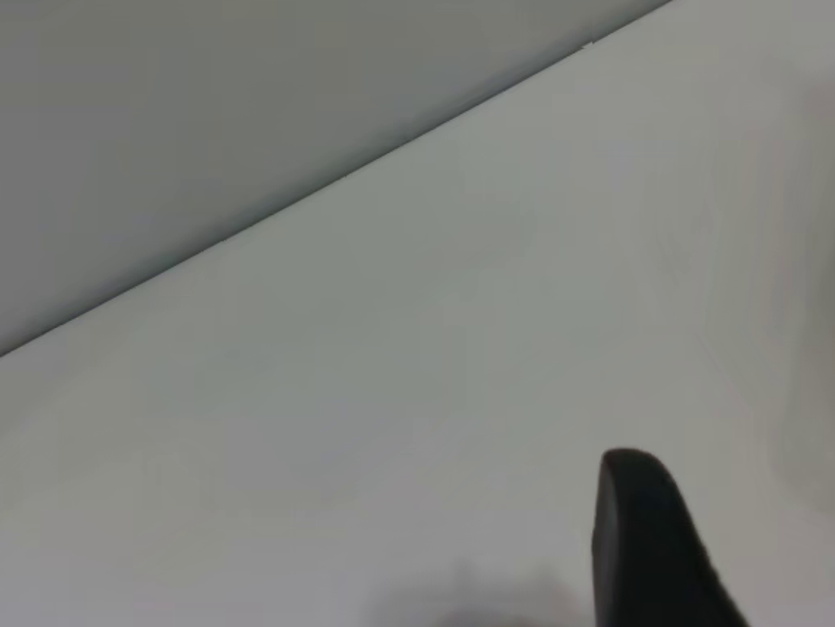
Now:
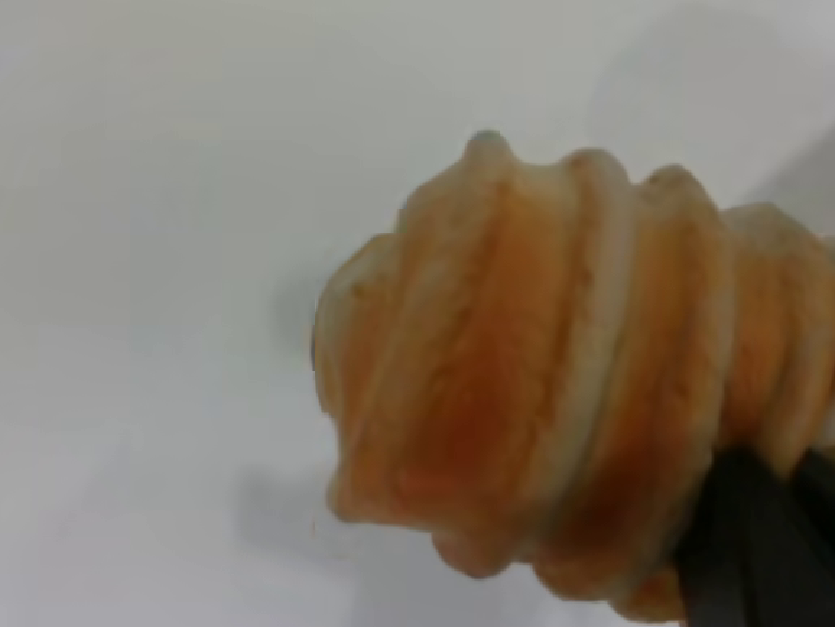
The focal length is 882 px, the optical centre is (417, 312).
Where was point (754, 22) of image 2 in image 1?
[754, 371]
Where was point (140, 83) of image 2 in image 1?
[350, 351]
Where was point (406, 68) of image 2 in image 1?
[519, 366]
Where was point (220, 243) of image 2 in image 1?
[379, 459]
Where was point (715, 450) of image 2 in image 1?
moved
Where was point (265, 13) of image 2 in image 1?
[434, 321]
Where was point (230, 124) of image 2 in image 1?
[400, 385]
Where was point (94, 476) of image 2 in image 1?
[264, 606]
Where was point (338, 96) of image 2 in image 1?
[472, 377]
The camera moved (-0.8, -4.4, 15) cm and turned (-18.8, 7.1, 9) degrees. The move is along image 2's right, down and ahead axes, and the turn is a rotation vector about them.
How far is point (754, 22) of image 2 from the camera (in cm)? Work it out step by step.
Match in image 1: (754, 371)
Lens distortion: small
Corrected for the turn = (754, 371) rotated by (18.8, -7.1, -9) degrees = (627, 34)
Disparity in x = 627 − 754 = -127 px
Pixels from centre = 627 − 417 = 210 px
Depth = (focal length × move right − pixels from centre × move ahead) / disparity = (882 × (-0.8) − 210 × 15) / (-127) = (-705.6 − 3150) / (-127) = -3855.6 / (-127) = 30.4 cm
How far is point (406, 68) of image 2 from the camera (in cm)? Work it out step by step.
Match in image 1: (519, 366)
Lens distortion: small
Corrected for the turn = (519, 366) rotated by (18.8, -7.1, -9) degrees = (394, 64)
Disparity in x = 394 − 406 = -12 px
Pixels from centre = 394 − 417 = -23 px
Depth = (focal length × move right − pixels from centre × move ahead) / disparity = (882 × (-0.8) − (-23) × 15) / (-12) = (-705.6 − (-345)) / (-12) = -360.6 / (-12) = 30.1 cm
